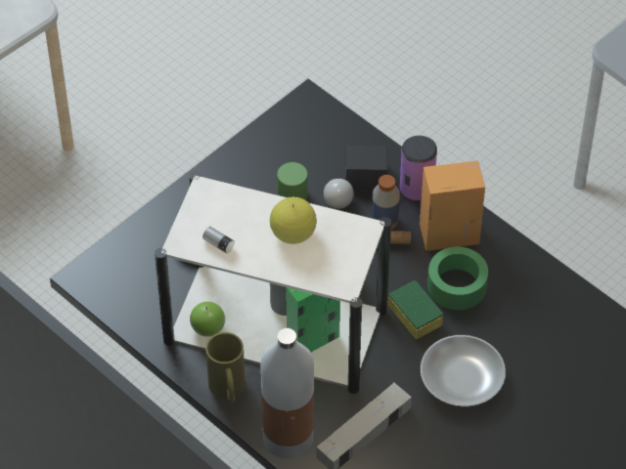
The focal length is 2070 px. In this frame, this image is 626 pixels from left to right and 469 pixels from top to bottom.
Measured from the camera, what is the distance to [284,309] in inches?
146.84

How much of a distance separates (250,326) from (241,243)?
10.18 inches

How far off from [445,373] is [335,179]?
0.45 meters

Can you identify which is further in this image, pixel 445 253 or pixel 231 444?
pixel 231 444

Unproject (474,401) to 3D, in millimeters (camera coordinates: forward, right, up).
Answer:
(3633, 284, -292)

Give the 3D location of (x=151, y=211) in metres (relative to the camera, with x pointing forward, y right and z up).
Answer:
(3.904, -0.305, 0.043)

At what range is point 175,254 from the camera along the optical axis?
3512 millimetres

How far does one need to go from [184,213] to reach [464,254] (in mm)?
548

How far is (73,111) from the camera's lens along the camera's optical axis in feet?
16.22

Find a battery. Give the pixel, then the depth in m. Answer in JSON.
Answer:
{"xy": [218, 239], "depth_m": 3.500}

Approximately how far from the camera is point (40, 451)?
3792mm

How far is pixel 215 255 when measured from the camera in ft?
11.52

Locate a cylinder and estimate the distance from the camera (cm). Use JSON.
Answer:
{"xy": [292, 181], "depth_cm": 386.6}

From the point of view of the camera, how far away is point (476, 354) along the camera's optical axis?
369.7cm

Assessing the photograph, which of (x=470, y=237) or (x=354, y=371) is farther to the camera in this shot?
(x=470, y=237)

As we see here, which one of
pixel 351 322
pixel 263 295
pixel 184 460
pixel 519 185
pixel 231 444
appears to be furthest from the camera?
pixel 519 185

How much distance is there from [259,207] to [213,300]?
0.27 meters

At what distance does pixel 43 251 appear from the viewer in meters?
4.69

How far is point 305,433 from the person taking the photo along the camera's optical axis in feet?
11.59
